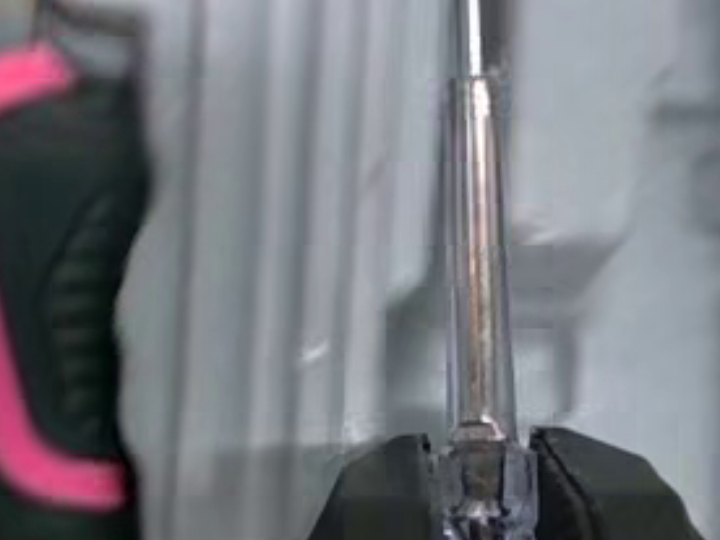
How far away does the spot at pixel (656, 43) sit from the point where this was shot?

11.8 cm

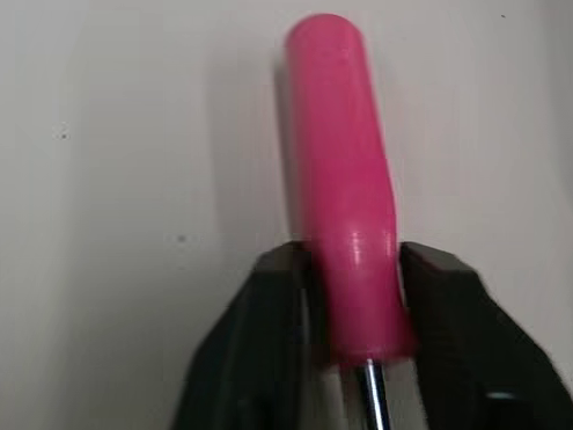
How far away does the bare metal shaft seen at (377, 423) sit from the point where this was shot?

8.1 cm

